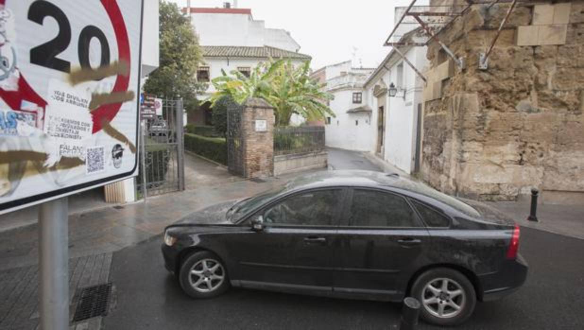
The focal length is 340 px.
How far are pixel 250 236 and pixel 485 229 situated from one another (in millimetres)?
2581

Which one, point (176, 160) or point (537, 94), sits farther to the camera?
point (176, 160)

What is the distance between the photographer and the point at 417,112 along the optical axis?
47.4 feet

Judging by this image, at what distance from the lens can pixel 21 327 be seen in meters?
3.51

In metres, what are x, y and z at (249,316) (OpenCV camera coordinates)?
(-0.47, 1.68, 3.77)

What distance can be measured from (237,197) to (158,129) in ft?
9.54

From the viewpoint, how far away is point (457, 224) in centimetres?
366

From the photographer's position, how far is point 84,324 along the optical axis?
362 cm

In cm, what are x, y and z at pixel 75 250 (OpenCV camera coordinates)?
(-360, 143, 564)

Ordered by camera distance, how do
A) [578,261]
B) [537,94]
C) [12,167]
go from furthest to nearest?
[537,94]
[578,261]
[12,167]

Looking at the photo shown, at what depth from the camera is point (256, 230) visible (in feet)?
12.8

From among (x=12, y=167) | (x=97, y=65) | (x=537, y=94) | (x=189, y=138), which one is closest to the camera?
(x=12, y=167)

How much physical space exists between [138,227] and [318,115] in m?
11.1

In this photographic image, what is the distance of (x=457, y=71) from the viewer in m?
9.87

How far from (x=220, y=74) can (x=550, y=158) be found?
2685 centimetres

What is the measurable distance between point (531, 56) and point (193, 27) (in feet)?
65.8

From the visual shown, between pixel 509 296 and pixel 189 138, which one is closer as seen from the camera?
pixel 509 296

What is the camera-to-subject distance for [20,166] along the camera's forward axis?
3.96 feet

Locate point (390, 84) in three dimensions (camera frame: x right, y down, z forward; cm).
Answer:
(444, -359, 1520)

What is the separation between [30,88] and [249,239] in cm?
297

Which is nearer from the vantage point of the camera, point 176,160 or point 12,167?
point 12,167

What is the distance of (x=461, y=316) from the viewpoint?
3.58 m

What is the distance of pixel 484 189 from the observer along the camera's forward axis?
9.39 metres
